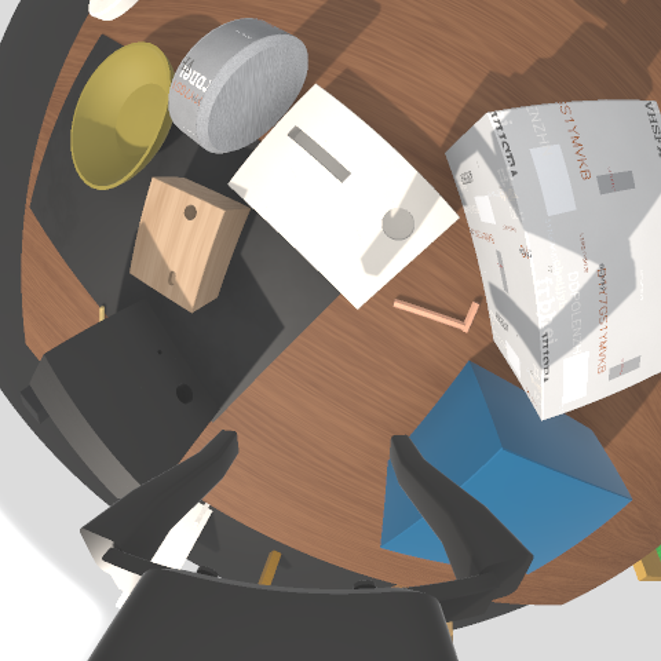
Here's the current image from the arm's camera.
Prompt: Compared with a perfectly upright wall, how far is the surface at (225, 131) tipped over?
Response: 0°

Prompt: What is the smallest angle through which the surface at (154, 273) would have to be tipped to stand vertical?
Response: 90°

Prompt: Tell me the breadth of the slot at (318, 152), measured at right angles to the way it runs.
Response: 0.3 inches

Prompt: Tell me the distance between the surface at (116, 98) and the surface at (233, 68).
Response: 7.5 inches

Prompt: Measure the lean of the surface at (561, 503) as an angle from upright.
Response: 90°

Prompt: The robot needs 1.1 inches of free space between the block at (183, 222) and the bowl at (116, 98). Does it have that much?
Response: No

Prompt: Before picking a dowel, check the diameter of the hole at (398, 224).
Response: 0.8 inches

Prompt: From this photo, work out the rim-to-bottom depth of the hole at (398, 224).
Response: 0.3 inches

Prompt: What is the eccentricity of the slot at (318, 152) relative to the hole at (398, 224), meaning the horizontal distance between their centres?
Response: 2.6 inches

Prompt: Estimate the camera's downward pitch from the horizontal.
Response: 64°

